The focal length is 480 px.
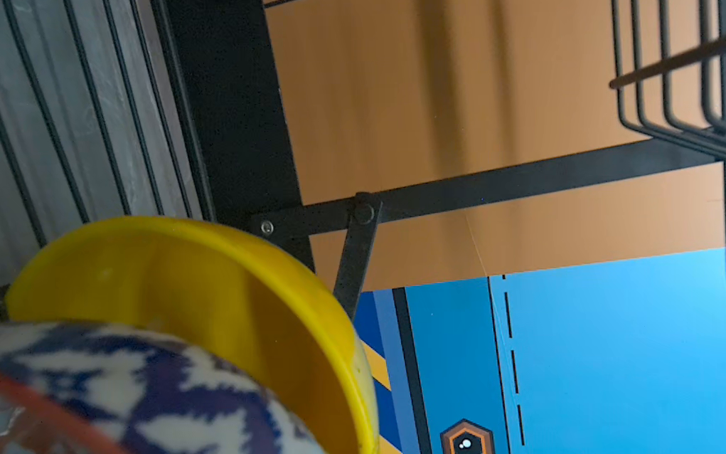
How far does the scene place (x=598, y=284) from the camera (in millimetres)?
333

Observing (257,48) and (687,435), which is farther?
(687,435)

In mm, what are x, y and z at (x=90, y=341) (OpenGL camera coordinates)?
(-38, -15, -68)

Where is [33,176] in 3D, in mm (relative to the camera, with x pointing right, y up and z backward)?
(-109, 15, -165)

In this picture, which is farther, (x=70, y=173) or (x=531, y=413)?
(x=531, y=413)

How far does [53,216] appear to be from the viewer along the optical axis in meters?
0.168

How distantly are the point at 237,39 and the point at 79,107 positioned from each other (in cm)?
6.6

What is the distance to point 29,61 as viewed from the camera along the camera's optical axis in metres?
0.167

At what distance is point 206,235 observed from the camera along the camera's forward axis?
11.1cm

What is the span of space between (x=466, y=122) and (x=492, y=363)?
174 mm

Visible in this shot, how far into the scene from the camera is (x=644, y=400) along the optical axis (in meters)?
0.340

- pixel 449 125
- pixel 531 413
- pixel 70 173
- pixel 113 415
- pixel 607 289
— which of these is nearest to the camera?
pixel 113 415

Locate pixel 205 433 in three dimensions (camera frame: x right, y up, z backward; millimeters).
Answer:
(-20, -24, -59)

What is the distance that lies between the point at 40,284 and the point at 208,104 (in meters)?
0.110

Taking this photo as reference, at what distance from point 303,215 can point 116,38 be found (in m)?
0.096

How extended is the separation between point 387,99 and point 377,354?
7.36 inches

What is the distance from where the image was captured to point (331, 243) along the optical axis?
211mm

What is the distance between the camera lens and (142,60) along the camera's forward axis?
0.706 ft

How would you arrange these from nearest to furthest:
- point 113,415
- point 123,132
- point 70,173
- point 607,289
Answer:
point 113,415
point 70,173
point 123,132
point 607,289

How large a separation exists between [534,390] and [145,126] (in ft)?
1.026

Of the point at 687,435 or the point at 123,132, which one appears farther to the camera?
the point at 687,435

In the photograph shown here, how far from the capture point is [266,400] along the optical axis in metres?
0.075

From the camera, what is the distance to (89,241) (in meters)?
0.120
